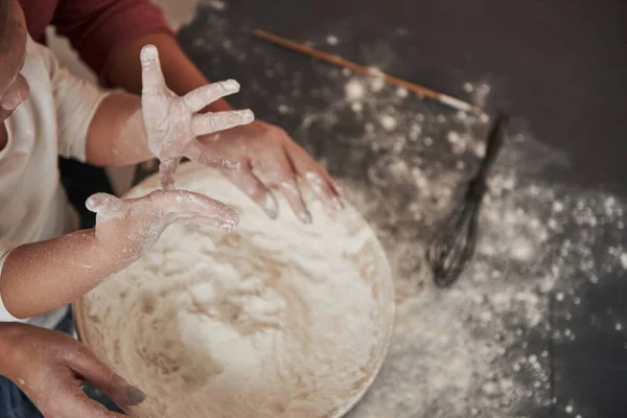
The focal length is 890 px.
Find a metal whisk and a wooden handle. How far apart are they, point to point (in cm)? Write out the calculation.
Metal whisk: at (464, 219), depth ≈ 109.0 cm
Wooden handle: at (368, 71), depth ≈ 117.9 cm
Difference across the image ≈ 22.5 cm
Depth difference = 117.9 - 109.0 = 8.9 cm
Total distance = sqrt(difference across the image^2 + depth difference^2) = sqrt(22.5^2 + 8.9^2) = 24.2 cm
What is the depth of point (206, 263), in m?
0.967
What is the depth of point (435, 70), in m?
1.200
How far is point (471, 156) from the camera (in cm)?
113.9
